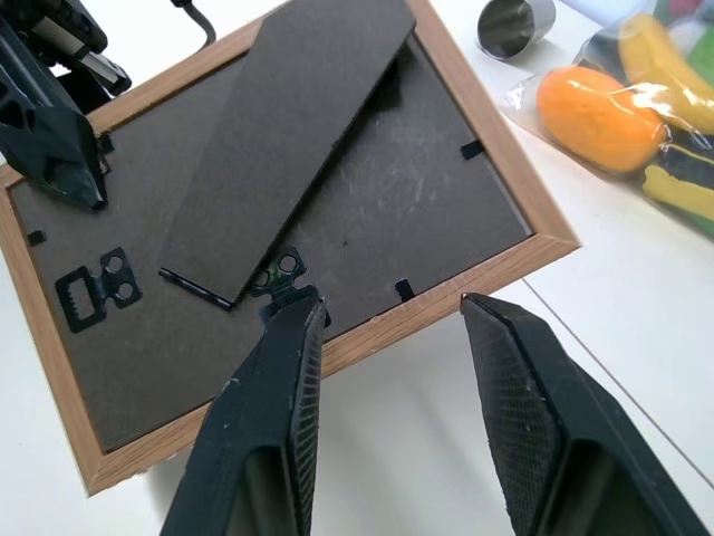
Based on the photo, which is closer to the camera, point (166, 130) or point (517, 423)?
point (517, 423)

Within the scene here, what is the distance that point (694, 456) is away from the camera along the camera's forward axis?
0.222 m

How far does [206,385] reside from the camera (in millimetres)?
137

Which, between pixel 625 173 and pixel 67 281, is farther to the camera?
pixel 625 173

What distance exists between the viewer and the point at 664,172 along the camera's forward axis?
0.323 metres

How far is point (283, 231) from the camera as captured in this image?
0.471ft

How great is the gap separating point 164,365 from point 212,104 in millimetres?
93

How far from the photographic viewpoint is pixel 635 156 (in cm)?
33.7

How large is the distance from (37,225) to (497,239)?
0.520 feet

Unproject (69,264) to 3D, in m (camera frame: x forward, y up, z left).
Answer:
(0.151, 0.002, 0.098)

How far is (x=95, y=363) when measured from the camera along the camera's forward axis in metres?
0.144

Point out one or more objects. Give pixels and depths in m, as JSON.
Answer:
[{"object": "dark fold-out stand", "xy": [285, 133], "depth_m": 0.143}]

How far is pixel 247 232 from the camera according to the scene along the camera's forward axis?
14.1 centimetres

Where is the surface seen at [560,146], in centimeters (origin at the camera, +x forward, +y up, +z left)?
(38.3, 10.8, -18.3)

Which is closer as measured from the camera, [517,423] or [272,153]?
[517,423]

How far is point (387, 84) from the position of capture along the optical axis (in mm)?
150

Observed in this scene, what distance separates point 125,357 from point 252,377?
3.77 inches

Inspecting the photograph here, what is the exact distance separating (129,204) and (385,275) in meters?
0.092
